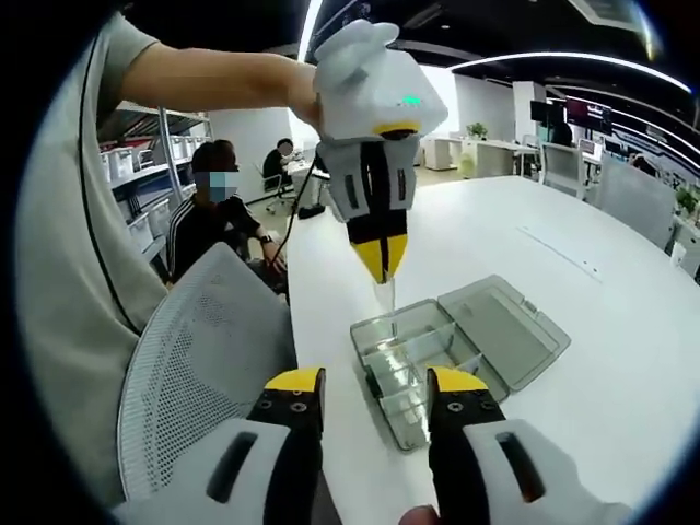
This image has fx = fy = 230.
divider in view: Yes.
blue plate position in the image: Blue plate not visible.
